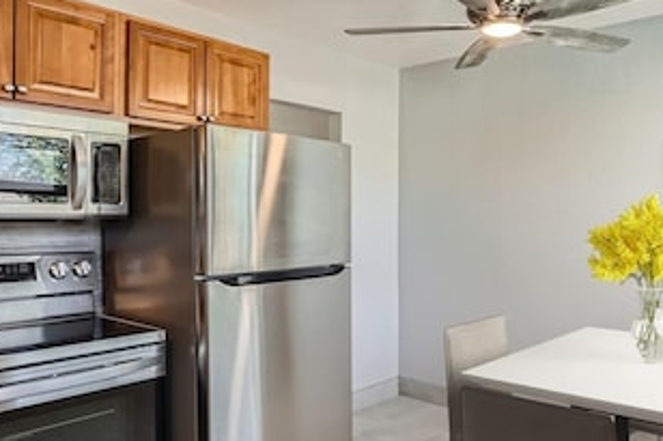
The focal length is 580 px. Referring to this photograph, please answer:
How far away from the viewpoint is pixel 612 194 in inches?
125

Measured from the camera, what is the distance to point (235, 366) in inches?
91.7

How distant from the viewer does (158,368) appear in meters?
2.36

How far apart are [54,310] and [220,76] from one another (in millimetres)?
1292

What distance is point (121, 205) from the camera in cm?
255

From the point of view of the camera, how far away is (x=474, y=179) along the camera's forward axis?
3.90 meters

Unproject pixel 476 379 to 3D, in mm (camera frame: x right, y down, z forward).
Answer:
(507, 545, 1921)

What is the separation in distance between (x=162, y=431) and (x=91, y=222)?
1.00 meters

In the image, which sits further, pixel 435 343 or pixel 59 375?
pixel 435 343

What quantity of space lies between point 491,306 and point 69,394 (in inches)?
102

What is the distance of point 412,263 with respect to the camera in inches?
169

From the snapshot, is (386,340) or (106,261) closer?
(106,261)

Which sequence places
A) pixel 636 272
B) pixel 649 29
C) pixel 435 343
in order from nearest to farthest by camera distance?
pixel 636 272 → pixel 649 29 → pixel 435 343

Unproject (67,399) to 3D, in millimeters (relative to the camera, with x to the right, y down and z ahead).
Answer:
(-866, 603, 2113)

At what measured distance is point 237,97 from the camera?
302cm

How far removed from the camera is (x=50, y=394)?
6.75 feet

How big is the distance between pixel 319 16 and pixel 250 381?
2.02m

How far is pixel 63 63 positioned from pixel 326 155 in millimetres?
1098

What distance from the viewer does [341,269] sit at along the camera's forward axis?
8.96 ft

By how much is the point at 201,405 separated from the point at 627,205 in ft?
8.10

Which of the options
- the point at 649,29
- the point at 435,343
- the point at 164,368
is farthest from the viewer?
the point at 435,343

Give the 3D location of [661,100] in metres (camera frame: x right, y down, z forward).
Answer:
(1.85, -0.67, 2.97)
